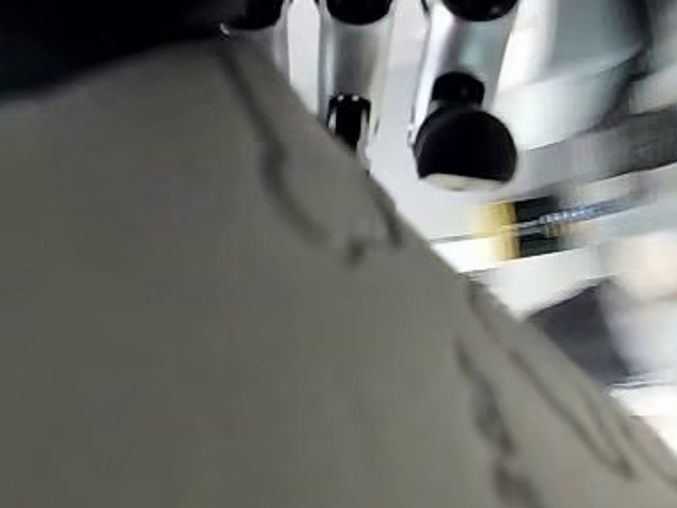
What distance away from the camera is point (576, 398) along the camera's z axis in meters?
0.084

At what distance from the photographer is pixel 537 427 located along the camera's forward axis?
73mm

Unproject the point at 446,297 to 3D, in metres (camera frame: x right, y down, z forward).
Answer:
(0.013, 0.006, 0.074)

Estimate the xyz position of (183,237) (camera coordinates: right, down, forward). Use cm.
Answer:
(-1.5, -0.2, 5.4)

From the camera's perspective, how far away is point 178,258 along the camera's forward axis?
53 millimetres

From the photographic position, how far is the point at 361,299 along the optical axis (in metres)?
0.063

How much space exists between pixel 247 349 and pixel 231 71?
0.118ft

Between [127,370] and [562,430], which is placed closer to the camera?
[127,370]

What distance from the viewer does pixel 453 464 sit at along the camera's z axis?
60mm

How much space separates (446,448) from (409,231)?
3.1cm

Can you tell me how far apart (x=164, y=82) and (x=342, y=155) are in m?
0.025

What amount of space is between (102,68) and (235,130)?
0.016 metres

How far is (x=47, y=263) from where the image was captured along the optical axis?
4.4 cm

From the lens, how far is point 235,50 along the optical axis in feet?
0.230

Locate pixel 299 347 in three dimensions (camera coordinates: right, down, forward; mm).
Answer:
(-4, 9, 55)

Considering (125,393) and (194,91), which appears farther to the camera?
(194,91)

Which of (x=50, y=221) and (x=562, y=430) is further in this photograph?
(x=562, y=430)

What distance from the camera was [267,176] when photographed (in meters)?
0.062

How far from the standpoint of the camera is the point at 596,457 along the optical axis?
0.258 ft

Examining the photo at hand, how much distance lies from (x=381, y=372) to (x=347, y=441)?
0.034ft
